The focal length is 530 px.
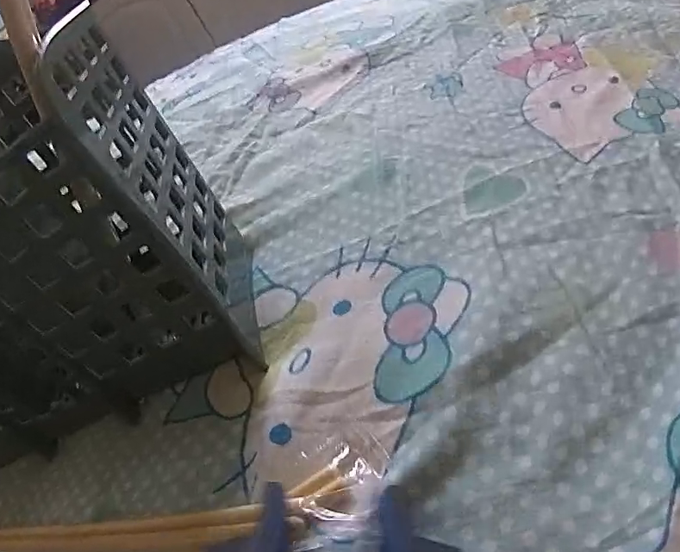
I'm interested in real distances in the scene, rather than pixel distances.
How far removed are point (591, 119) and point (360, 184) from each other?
0.10 meters

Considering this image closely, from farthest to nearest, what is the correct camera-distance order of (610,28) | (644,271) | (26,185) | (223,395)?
(610,28) > (223,395) > (644,271) > (26,185)

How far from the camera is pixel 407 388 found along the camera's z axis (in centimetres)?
14.2

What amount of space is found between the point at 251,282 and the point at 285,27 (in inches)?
13.04

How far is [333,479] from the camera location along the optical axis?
0.13 meters

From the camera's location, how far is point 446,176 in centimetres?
20.2

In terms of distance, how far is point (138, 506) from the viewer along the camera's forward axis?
0.496 ft

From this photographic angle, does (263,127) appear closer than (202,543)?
No

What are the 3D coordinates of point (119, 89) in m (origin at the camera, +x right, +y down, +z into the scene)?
(-0.069, -0.062, 0.153)

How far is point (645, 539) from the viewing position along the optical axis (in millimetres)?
89

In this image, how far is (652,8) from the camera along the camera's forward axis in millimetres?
248

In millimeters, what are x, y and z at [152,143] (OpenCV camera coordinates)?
(-61, -46, 166)

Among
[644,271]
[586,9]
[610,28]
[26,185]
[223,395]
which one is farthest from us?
[586,9]

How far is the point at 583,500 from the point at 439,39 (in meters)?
0.28

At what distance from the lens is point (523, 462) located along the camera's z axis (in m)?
0.12

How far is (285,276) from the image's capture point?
0.20 m

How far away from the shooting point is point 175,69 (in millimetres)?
1521

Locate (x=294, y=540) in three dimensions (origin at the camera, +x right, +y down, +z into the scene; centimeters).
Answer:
(-1.2, 6.7, 12.2)

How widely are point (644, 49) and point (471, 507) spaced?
0.784 ft

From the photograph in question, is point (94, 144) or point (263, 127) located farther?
point (263, 127)

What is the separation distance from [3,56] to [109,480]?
0.524 ft

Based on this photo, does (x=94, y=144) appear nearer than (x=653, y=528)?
No

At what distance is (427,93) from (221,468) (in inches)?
7.92
